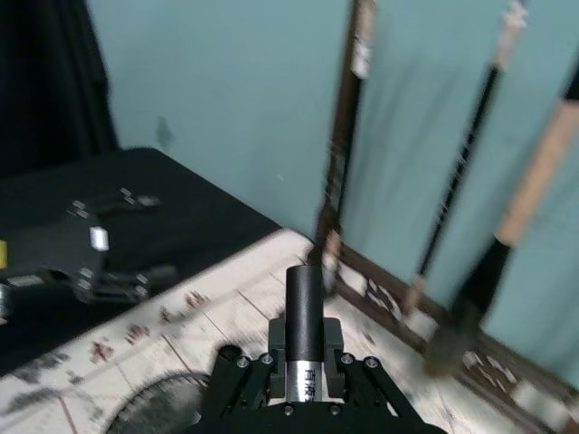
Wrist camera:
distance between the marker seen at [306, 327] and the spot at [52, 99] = 36.7in
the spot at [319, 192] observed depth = 19.0in
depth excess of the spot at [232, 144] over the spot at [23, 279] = 11.9in
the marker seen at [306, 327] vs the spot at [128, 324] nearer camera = the marker seen at [306, 327]
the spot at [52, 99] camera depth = 32.6in
